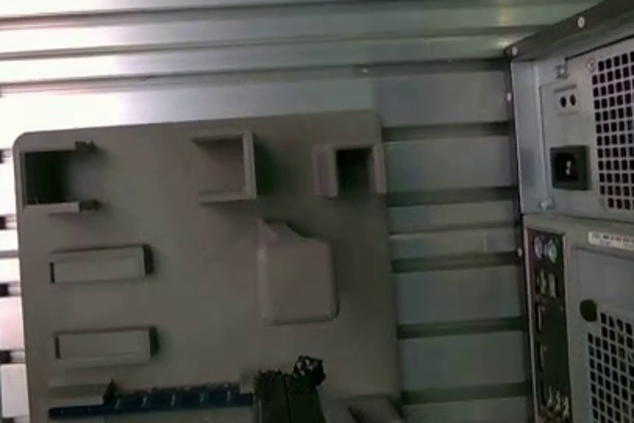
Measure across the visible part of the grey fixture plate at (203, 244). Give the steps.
Physical span ≈ 21.8 cm
Edge pixels: (22, 307), (393, 283)
Span in pixels = sqrt((393 - 22)^2 + (307 - 283)^2) = 372 px
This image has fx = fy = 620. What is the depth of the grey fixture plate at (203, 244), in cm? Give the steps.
Distance from the camera = focal length * physical span / span in pixels = 620 * 21.8 / 372 = 36.3 cm
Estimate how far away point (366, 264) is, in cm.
36.7
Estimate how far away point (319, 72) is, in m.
0.375
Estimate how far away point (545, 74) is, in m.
0.356
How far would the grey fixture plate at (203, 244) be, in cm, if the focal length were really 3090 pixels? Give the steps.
Distance from the camera = focal length * physical span / span in pixels = 3090 * 21.8 / 372 = 181.1 cm
